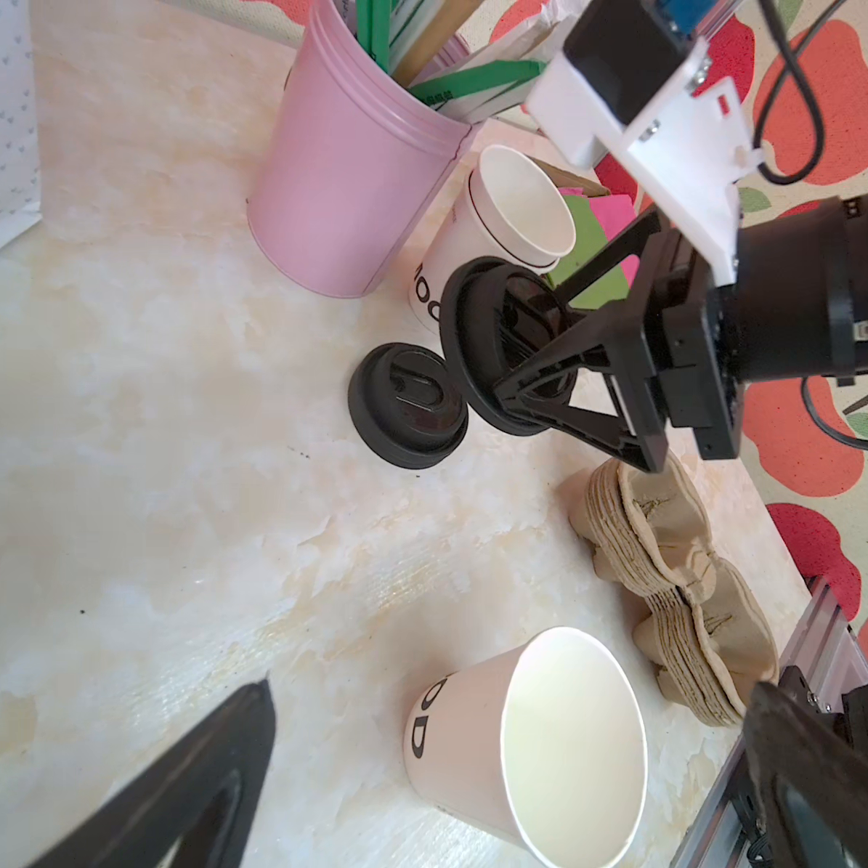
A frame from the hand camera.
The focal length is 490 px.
### Which has less clearance from the photo's bottom edge, the cup at 510,219 or the black lid at 409,412?
The black lid

### Ranking the objects by how close they appear to the image's bottom edge, closest first, does the black lid at 409,412 rank above the cup at 510,219?
Yes

